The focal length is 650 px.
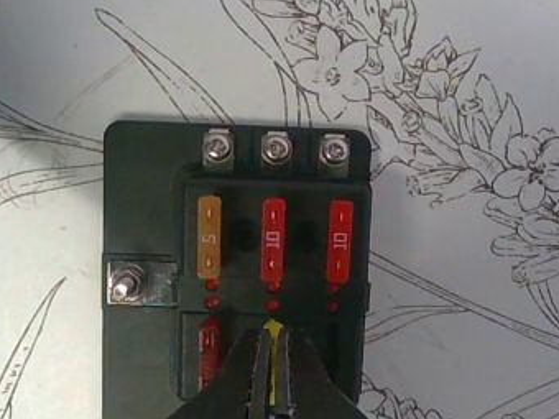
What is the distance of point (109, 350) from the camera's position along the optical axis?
175mm

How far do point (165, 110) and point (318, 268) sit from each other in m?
0.06

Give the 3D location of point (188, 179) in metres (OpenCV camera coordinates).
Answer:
(-0.023, -0.007, 0.164)

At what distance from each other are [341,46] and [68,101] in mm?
75

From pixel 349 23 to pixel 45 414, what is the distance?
0.451 feet

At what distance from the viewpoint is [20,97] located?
0.17m

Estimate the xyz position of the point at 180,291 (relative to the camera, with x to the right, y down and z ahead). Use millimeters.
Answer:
(-25, 21, 162)

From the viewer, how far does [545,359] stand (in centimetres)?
18.3

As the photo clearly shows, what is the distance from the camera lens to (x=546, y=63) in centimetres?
17.9

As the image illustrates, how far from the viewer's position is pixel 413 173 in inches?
7.06

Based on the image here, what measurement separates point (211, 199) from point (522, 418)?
0.363 ft

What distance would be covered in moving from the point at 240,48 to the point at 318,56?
0.068ft

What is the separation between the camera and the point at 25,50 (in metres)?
0.17

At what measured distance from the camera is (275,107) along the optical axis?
17.7 cm

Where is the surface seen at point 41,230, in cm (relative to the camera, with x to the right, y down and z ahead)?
(-6.5, 0.6, 17.7)

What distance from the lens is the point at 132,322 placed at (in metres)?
0.17

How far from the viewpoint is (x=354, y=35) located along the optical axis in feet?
0.58

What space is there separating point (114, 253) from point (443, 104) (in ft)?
0.32
